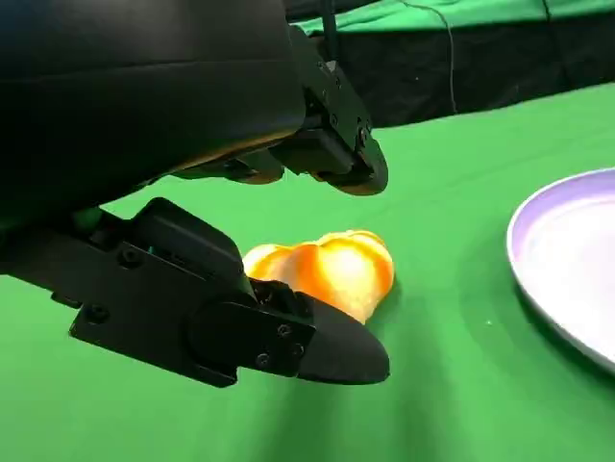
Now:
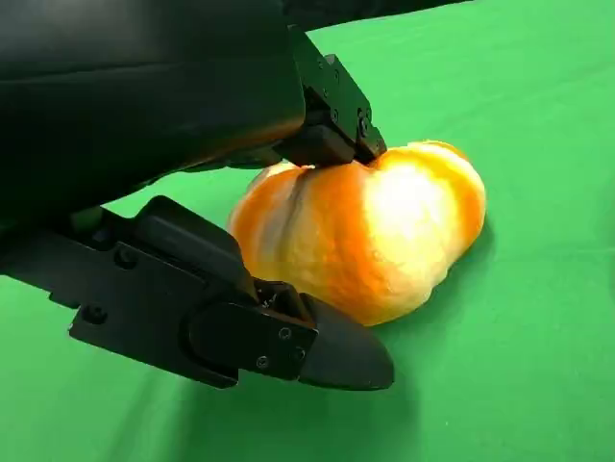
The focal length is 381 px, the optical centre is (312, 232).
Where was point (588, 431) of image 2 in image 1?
[452, 388]
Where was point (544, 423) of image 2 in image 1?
[431, 389]
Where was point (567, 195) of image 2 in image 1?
[440, 263]
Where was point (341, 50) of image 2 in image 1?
hidden
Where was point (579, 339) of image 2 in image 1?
[448, 343]
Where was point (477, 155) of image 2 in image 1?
[387, 238]
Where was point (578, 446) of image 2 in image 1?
[447, 396]
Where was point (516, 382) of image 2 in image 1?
[416, 370]
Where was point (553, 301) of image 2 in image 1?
[434, 325]
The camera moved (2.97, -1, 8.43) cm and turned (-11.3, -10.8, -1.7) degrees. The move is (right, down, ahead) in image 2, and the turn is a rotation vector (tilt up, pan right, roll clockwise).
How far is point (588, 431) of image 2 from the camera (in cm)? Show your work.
Same point in image 1: (452, 388)
Lens distortion: small
With the camera's turn undone = (452, 388) rotated by (11.3, 10.8, 1.7) degrees = (525, 321)
Disparity in y = 321 - 431 = -110 px
Pixels from centre = 321 - 232 = 89 px
Depth = (focal length × move down - pixels from centre × move ahead) / disparity = (381 × (-1) - 89 × 8.43) / (-110) = (-381 - 750.27) / (-110) = -1131.27 / (-110) = 10.3 cm
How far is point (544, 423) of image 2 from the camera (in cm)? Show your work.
Same point in image 1: (431, 389)
Lens distortion: small
With the camera's turn undone = (431, 389) rotated by (11.3, 10.8, 1.7) degrees = (502, 320)
Disparity in y = 320 - 423 = -103 px
Pixels from centre = 320 - 232 = 88 px
Depth = (focal length × move down - pixels from centre × move ahead) / disparity = (381 × (-1) - 88 × 8.43) / (-103) = (-381 - 741.84) / (-103) = -1122.84 / (-103) = 10.9 cm
